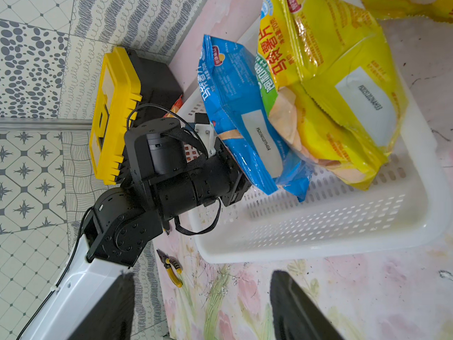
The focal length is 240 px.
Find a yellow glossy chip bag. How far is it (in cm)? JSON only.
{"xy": [323, 59], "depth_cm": 19.0}
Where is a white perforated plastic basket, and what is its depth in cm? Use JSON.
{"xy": [345, 220], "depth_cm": 27.0}
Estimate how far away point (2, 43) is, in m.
0.561
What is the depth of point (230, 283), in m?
0.517
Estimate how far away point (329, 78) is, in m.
0.188
